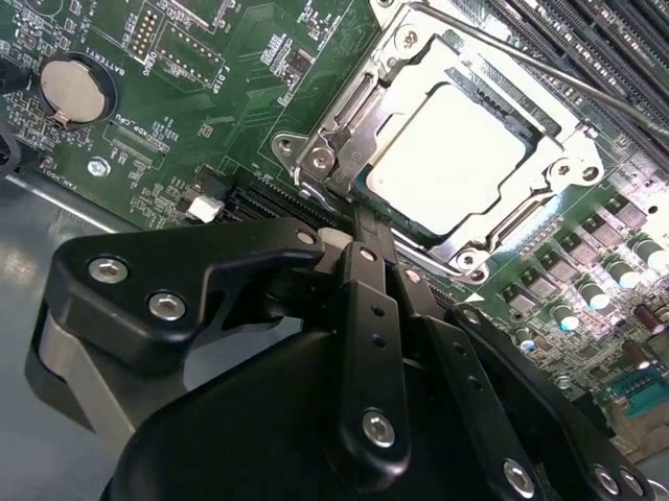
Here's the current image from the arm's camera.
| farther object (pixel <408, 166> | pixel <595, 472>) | pixel <408, 166> |
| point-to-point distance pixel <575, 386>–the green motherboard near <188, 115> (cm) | 22.2 |
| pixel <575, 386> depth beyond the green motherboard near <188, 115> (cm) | 6.8 |
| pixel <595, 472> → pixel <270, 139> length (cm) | 12.9 |
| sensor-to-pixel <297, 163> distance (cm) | 14.8 |
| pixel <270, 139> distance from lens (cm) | 14.8 |
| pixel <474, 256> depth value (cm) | 16.4 |
